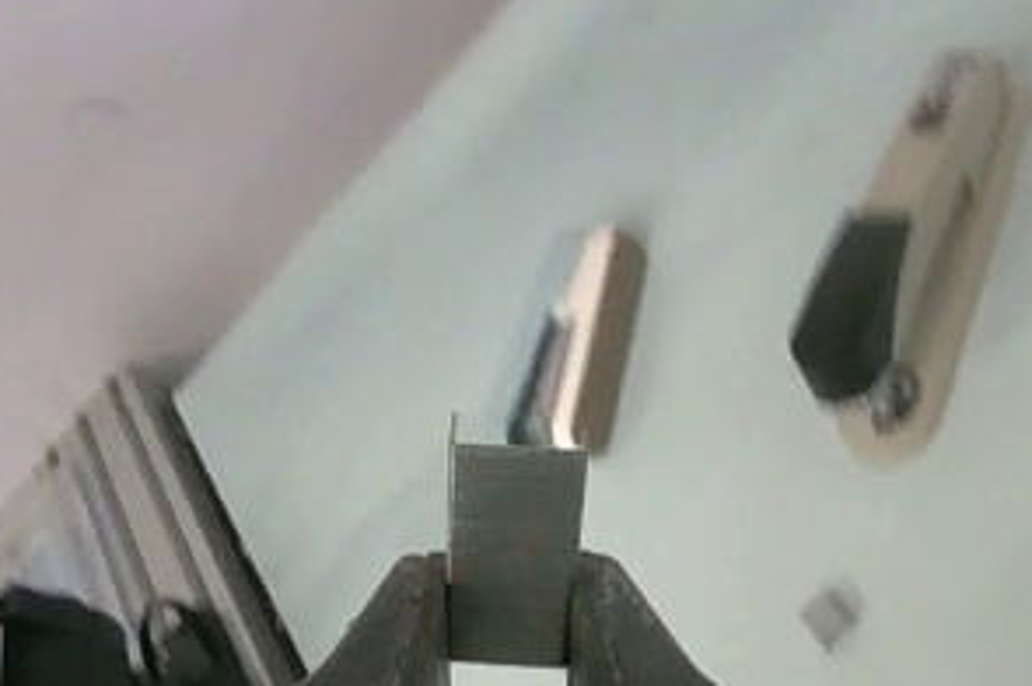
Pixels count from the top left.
Q: Sanity check: how long is the stapler at (900, 278) really?
A: 0.141 metres.
